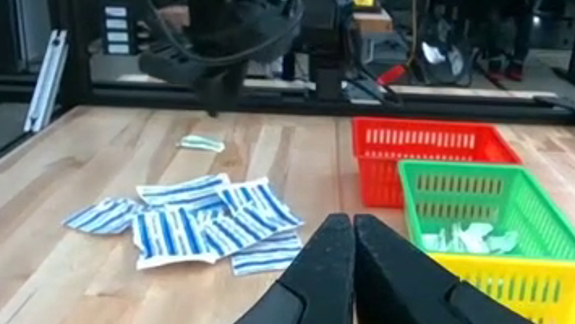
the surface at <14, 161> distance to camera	23.2 inches.
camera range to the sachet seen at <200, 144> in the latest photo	25.3 inches.
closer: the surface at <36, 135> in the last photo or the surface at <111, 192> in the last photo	The surface at <111, 192> in the last photo.
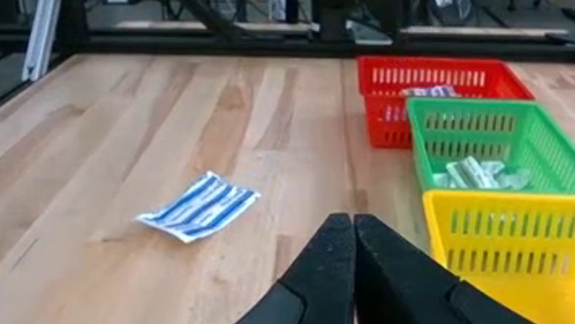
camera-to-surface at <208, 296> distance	12.5 inches.
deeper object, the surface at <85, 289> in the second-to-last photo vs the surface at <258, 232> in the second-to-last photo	The surface at <258, 232> in the second-to-last photo.
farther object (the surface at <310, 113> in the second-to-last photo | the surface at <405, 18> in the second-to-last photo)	The surface at <405, 18> in the second-to-last photo.
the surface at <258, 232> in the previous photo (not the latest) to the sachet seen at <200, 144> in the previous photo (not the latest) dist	9.0 inches.
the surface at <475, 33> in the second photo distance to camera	30.6 inches.
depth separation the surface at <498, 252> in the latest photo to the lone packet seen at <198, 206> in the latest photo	3.5 inches.
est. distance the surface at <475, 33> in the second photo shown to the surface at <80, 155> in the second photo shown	23.0 inches.
